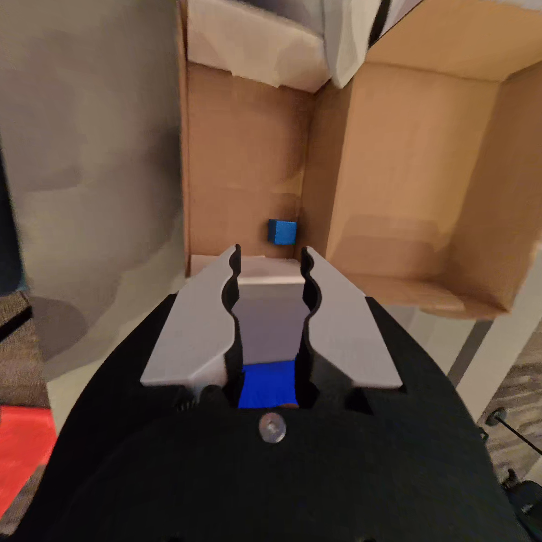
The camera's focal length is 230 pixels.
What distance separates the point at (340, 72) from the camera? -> 14.0 cm.
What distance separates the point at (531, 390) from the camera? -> 235.6 cm.
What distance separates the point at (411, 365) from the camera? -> 6.7 cm.
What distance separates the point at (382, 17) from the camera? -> 12.6 cm.
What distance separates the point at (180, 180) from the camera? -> 18.6 cm.
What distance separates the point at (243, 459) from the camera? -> 4.5 cm.
